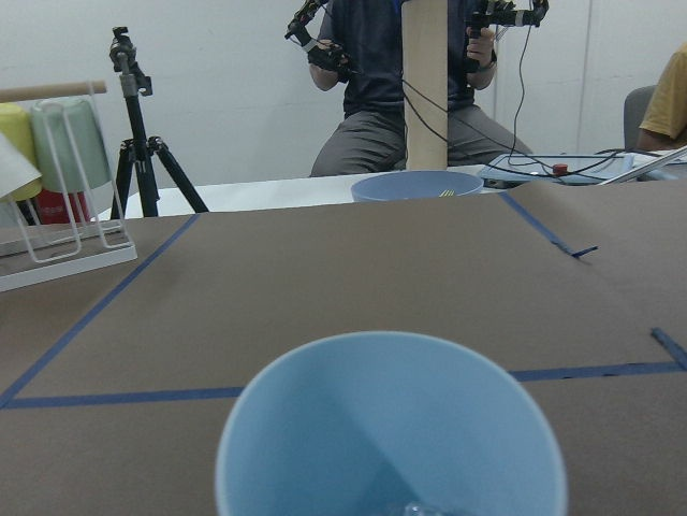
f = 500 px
Question: Report the depth value at the spot at pixel (126, 456). Report lengths in meters. Digits only.
Answer: 0.249

Question: is the spot at pixel (49, 444) closer than 0.2 m to the camera
Yes or no?
Answer: No

Question: If you measured from the camera, how much farther would the spot at pixel (77, 485) be than the spot at pixel (506, 378), in meters? Digits only.
Answer: 0.063

